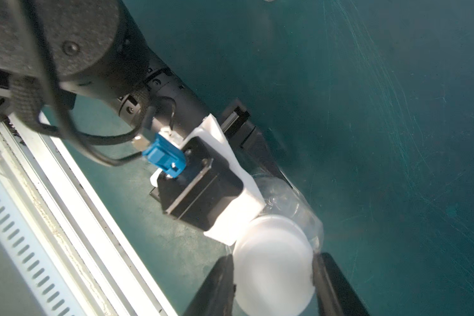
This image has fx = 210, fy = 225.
remaining end effector advance to the white bottle cap at (272, 251)	0.007m
the white bottle cap at (272, 251) up/down offset (gripper frame)	up by 0.001m
